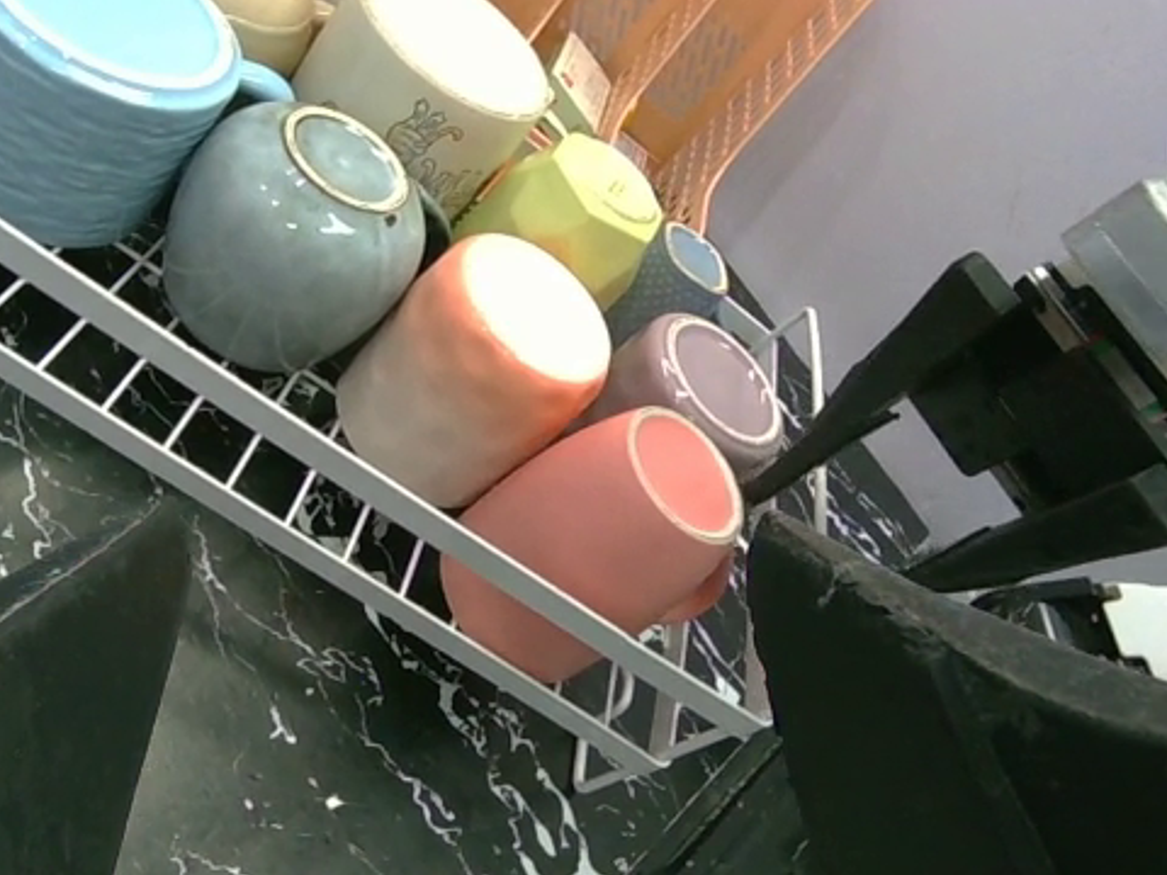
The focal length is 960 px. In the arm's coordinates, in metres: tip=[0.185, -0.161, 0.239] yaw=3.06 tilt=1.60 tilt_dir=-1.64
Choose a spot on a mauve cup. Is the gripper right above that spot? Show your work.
Mauve cup: pixel (689, 368)
Going straight down, the gripper lands at: (34, 871)
Error right in the picture ≈ 0.183 m
Error up in the picture ≈ 0.209 m
Picture right, in the arm's axes = (cos(yaw), sin(yaw)) = (cos(3.06), sin(3.06)) = (-0.997, 0.082)
Picture up, in the arm's axes = (-sin(yaw), cos(yaw)) = (-0.082, -0.997)
Move = error right × picture right + error up × picture up = 0.183 × (-0.997, 0.082) + 0.209 × (-0.082, -0.997) = (-0.200, -0.193) m
Target = tip + move = (0.185, -0.161) + (-0.200, -0.193) = (-0.015, -0.354) m
Length of the move = √((-0.200)² + (-0.193)²) = 0.278 m
Lined up (within 0.02 m)? 0.278 ≥ 0.02, so no
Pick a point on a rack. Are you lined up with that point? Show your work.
Rack: pixel (154, 409)
Going straight down, the gripper lands at: (34, 871)
Error right in the picture ≈ -0.006 m, ignoring height (the point only appears right of the landing spot because of the viewpoint)
Error up in the picture ≈ 0.184 m
Picture right, in the arm's axes = (cos(yaw), sin(yaw)) = (cos(3.06), sin(3.06)) = (-0.997, 0.082)
Picture up, in the arm's axes = (-sin(yaw), cos(yaw)) = (-0.082, -0.997)
Move = error right × picture right + error up × picture up = -0.006 × (-0.997, 0.082) + 0.184 × (-0.082, -0.997) = (-0.009, -0.184) m
Target = tip + move = (0.185, -0.161) + (-0.009, -0.184) = (0.176, -0.345) m
Length of the move = √((-0.009)² + (-0.184)²) = 0.184 m
Lined up (within 0.02 m)? 0.184 ≥ 0.02, so no
